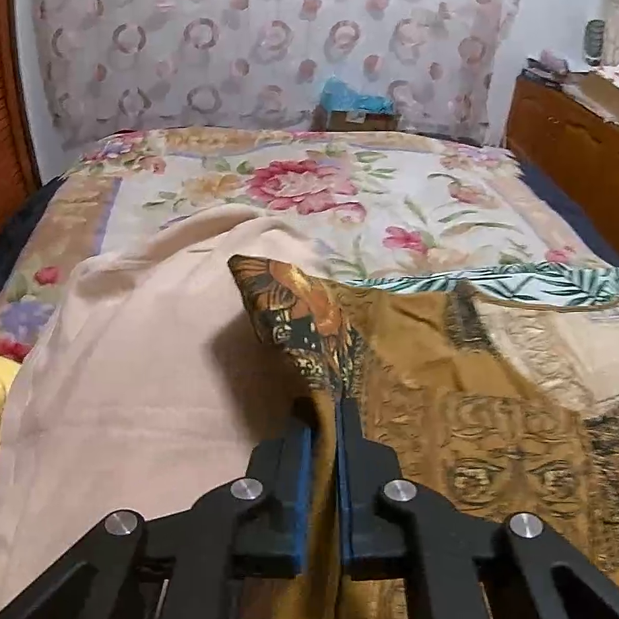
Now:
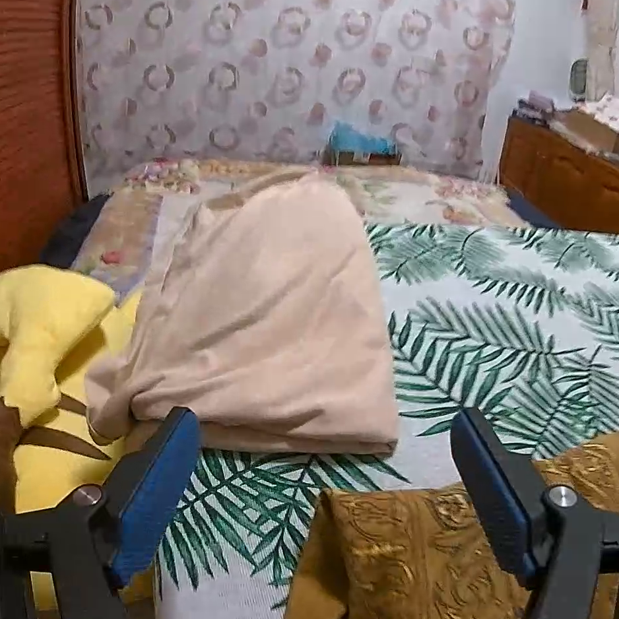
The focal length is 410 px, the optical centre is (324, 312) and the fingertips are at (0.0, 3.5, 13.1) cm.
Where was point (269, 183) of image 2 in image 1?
[181, 244]
